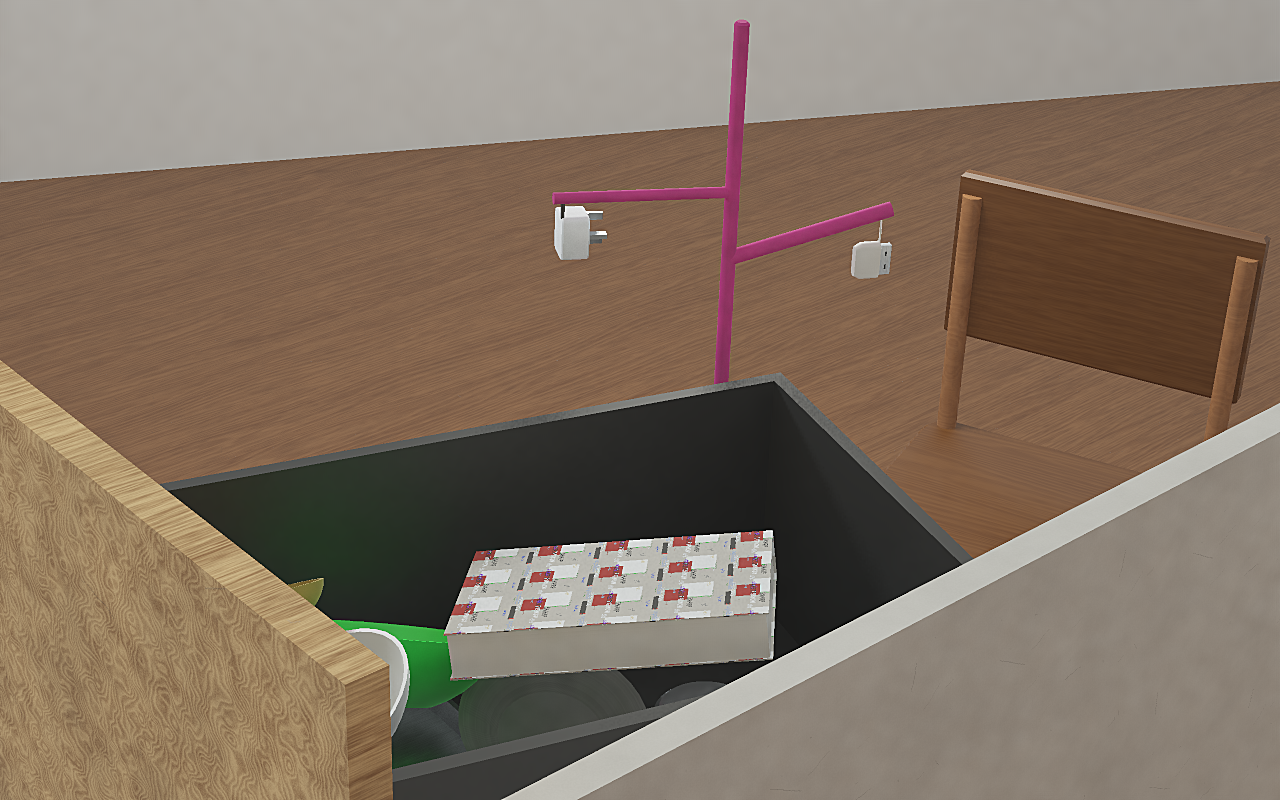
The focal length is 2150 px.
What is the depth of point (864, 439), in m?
4.023
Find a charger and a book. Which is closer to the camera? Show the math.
Charger: pixel (576, 232), depth ≈ 180.6 cm
Book: pixel (615, 606), depth ≈ 152.1 cm
Depths: 152.1 < 180.6
Closer to the camera: book
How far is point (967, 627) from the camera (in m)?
1.072
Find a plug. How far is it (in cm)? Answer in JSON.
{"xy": [870, 259], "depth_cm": 189.1}
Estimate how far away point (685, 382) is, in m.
4.199
